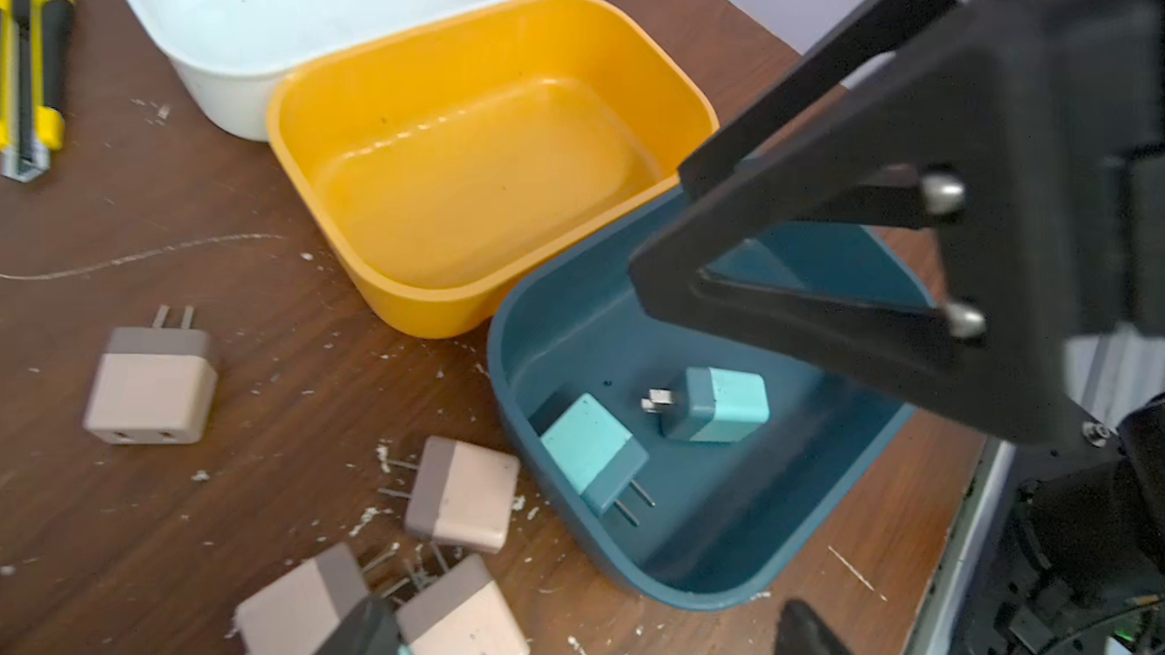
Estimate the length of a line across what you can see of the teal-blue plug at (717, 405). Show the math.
Physical size ≈ 6.4 cm
Opposite edges: (642, 400), (768, 409)
Apparent size = √((768 - 642)² + (409 - 400)²) = 126 px
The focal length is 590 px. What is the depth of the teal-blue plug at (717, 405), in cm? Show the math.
Distance = focal length × physical size / apparent size = 590 × 6.4 / 126 = 30.0 cm
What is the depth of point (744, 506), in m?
0.31
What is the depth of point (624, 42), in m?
0.41
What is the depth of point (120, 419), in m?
0.25
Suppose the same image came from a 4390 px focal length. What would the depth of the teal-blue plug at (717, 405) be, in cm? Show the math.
Distance = focal length × physical size / apparent size = 4390 × 6.4 / 126 = 223.0 cm
